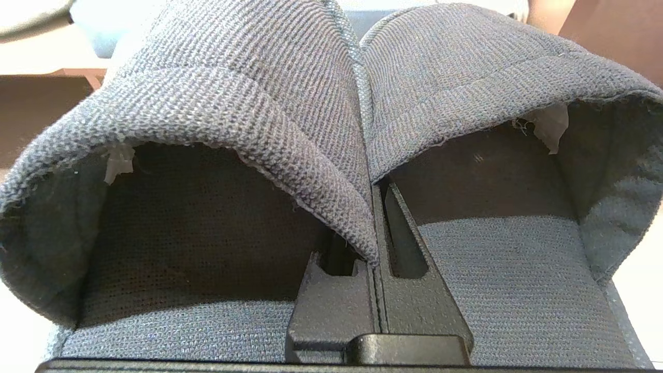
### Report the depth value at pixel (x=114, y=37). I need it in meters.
0.556

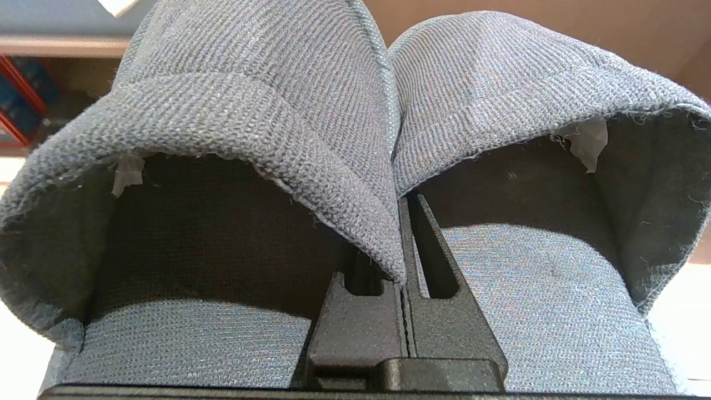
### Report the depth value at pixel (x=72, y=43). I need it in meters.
0.555

